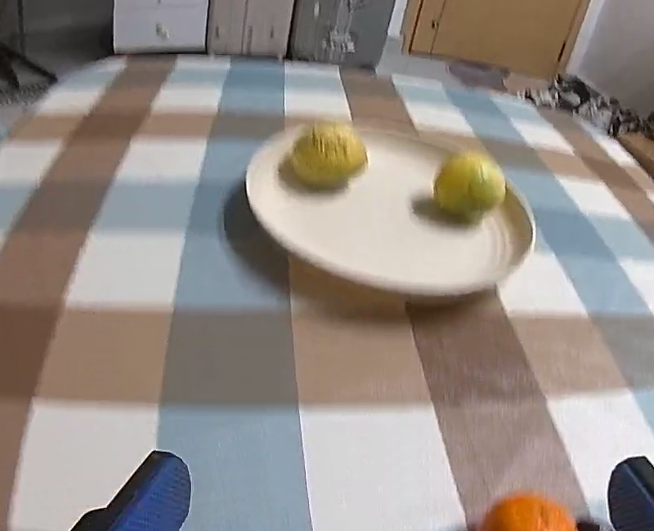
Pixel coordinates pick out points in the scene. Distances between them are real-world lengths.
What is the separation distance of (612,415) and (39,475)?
12.04 inches

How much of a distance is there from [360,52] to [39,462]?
1831 millimetres

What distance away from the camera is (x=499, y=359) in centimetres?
27.5

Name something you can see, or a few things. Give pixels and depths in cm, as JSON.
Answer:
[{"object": "round cream plate", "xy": [391, 225], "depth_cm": 35.5}, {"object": "checked tablecloth", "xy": [216, 323], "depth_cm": 27.1}]

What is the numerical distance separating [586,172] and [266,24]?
1492 mm

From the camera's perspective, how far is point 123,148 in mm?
403

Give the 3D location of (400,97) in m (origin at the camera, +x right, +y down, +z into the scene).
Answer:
(0.080, -0.196, 0.560)

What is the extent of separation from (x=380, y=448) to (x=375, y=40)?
179.6 cm

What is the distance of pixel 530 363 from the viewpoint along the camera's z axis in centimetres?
27.5

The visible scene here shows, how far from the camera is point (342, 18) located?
1.667 m

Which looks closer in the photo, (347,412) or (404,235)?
(347,412)

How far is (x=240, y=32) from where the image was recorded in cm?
167.5

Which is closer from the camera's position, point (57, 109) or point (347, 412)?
point (347, 412)

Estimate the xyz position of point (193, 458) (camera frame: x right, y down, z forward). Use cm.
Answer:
(-6.2, 8.4, 20.8)

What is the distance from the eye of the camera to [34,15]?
1.782 meters

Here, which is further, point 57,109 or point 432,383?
point 57,109

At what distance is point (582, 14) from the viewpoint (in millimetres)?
2223

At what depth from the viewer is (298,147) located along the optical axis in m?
0.362
